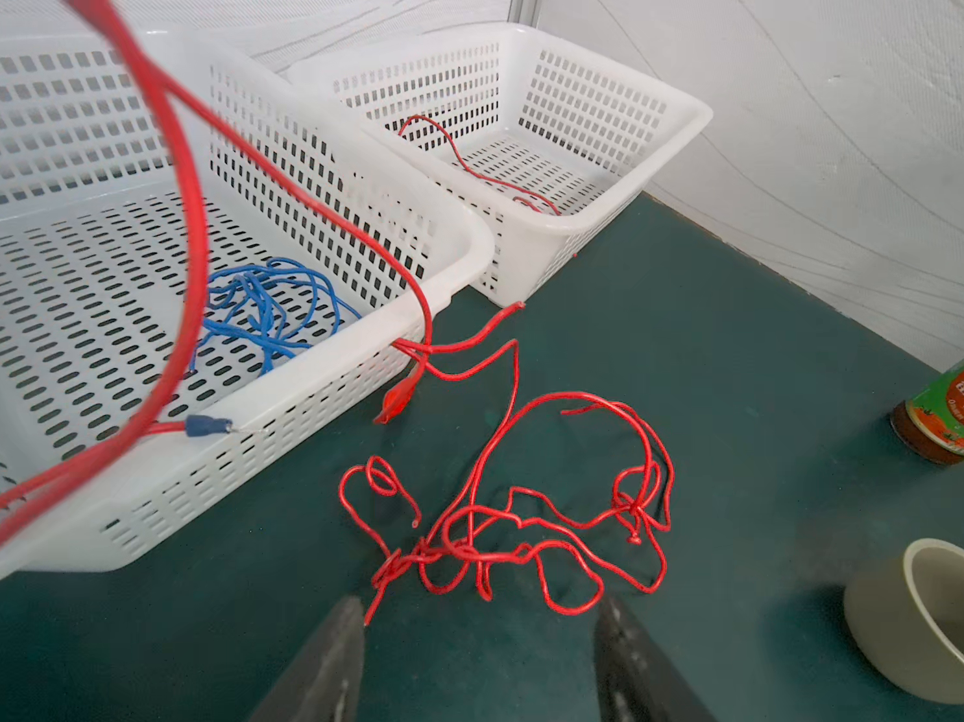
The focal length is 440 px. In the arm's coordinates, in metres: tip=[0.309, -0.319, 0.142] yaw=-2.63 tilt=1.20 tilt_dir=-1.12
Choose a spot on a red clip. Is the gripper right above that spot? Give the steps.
Red clip: at (397, 403)
Where the gripper would land: (421, 711)
Offset right in the picture ≈ -0.028 m
Offset up in the picture ≈ 0.151 m
Picture right, in the arm's axes = (cos(yaw), sin(yaw)) = (cos(-2.63), sin(-2.63)) = (-0.872, -0.490)
Picture up, in the arm's axes = (-sin(yaw), cos(yaw)) = (0.490, -0.872)
Move = offset right × picture right + offset up × picture up = -0.028 × (-0.872, -0.490) + 0.151 × (0.490, -0.872) = (0.098, -0.118) m
Goal = tip + move = (0.309, -0.319) + (0.098, -0.118) = (0.407, -0.437) m
Length of the move = √(0.098² + (-0.118)²) = 0.153 m
Lined up (within 0.02 m)? 0.153 ≥ 0.02, so no
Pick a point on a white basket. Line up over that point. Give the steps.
White basket: at (455, 228)
Where the gripper would land: (421, 711)
Offset right in the picture ≈ -0.004 m
Offset up in the picture ≈ 0.199 m
Picture right, in the arm's axes = (cos(yaw), sin(yaw)) = (cos(-2.63), sin(-2.63)) = (-0.872, -0.490)
Picture up, in the arm's axes = (-sin(yaw), cos(yaw)) = (0.490, -0.872)
Move = offset right × picture right + offset up × picture up = -0.004 × (-0.872, -0.490) + 0.199 × (0.490, -0.872) = (0.101, -0.172) m
Goal = tip + move = (0.309, -0.319) + (0.101, -0.172) = (0.410, -0.491) m
Length of the move = √(0.101² + (-0.172)²) = 0.199 m
Lined up before moving (within 0.02 m)? 0.199 ≥ 0.02, so no
